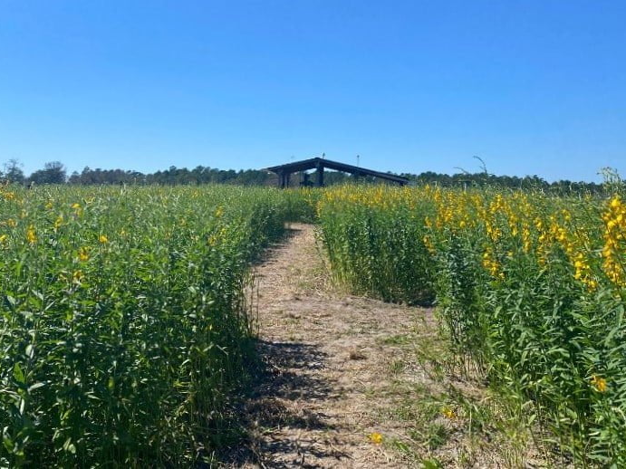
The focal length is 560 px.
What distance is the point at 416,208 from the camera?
8.80m

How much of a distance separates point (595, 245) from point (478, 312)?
5.84 feet

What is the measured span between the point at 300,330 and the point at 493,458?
355cm

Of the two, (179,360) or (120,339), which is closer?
(120,339)

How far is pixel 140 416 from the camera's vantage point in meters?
3.28

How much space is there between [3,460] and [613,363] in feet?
9.40

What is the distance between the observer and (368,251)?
9057mm

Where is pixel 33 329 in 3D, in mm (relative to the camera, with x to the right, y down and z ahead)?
(-1280, 433, 2549)

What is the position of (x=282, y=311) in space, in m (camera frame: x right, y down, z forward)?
(-0.43, 1.09, 7.82)

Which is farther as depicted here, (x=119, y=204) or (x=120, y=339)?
(x=119, y=204)

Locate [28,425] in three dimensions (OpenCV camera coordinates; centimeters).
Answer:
(-117, 79, 230)

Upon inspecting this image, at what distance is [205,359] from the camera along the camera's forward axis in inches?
164

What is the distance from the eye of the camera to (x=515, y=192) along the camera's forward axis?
287 inches

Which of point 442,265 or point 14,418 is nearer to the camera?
point 14,418

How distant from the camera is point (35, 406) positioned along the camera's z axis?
2663 mm

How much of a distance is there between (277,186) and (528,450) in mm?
28387

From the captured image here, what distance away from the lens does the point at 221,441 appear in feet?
13.1

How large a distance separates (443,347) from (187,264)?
9.91 feet

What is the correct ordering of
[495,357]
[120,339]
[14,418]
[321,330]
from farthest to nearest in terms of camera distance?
[321,330] → [495,357] → [120,339] → [14,418]

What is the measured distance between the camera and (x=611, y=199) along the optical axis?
3.34 meters

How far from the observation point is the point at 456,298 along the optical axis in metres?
5.28

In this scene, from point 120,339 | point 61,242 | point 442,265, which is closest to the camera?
point 120,339

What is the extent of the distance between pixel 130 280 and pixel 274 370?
2.34 meters
